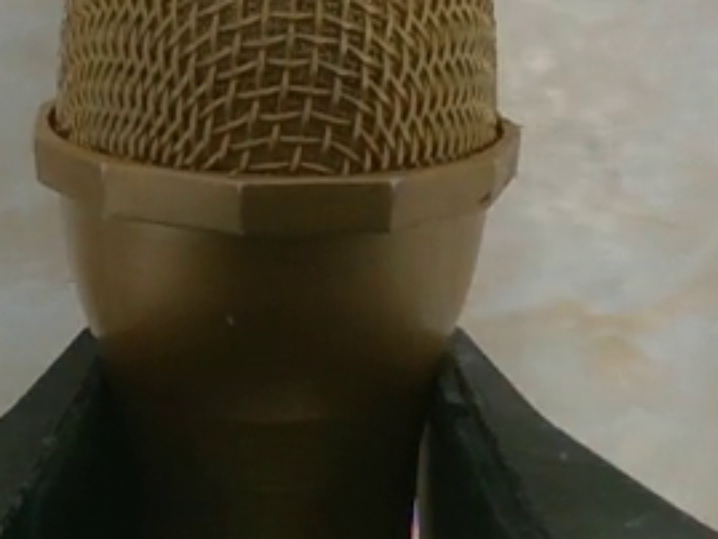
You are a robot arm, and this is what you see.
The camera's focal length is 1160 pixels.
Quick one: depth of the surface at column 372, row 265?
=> It's about 105 mm away.
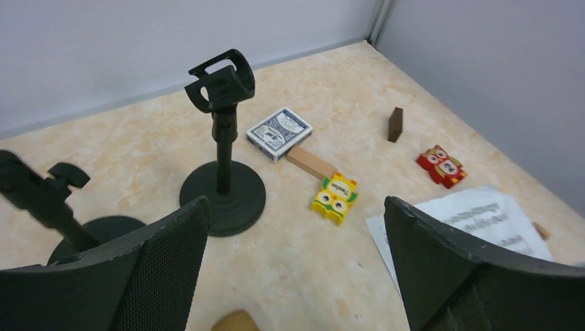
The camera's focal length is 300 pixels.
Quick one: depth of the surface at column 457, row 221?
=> It's about 425 mm away.
